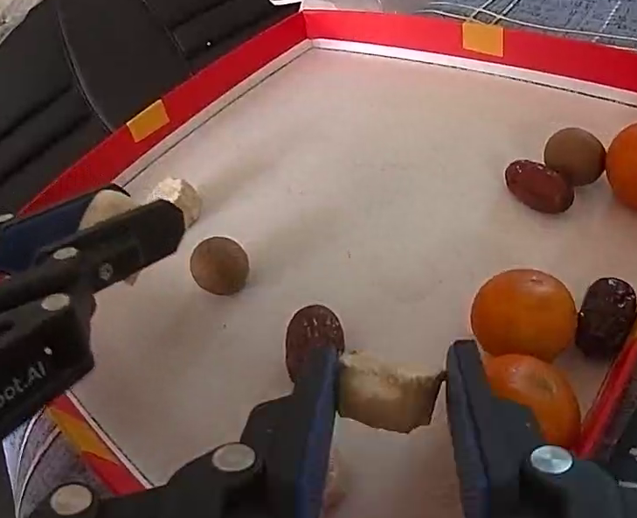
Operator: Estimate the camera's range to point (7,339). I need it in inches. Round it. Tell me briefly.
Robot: In this image, the depth of point (7,339) is roughly 4in.
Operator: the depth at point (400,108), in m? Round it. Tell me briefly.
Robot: The z-distance from the camera to point (400,108) is 0.26m.
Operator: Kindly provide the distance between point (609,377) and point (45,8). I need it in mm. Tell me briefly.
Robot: The Euclidean distance from point (609,377) to point (45,8) measures 1068mm.
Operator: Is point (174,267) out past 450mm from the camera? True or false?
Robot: false
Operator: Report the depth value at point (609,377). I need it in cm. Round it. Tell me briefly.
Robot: The estimated depth of point (609,377) from the camera is 13cm.
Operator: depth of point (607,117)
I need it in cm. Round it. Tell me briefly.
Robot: Point (607,117) has a depth from the camera of 21cm.
